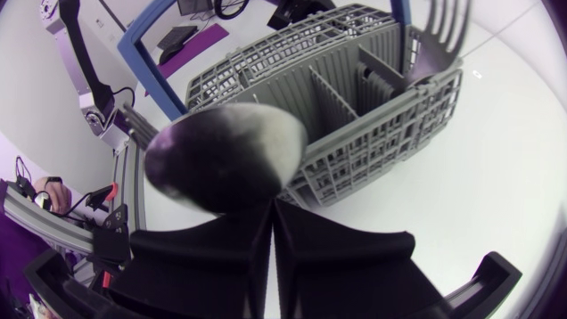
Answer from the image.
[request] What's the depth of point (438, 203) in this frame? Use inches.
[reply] Around 6.4 inches
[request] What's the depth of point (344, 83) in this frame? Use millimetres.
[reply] Around 176 millimetres
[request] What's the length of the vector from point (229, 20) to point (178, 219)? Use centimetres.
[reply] Around 72.0 centimetres
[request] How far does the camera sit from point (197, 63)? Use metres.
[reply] Around 0.496 metres
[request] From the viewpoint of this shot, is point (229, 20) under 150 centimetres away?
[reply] Yes
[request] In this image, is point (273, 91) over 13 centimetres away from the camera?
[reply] Yes
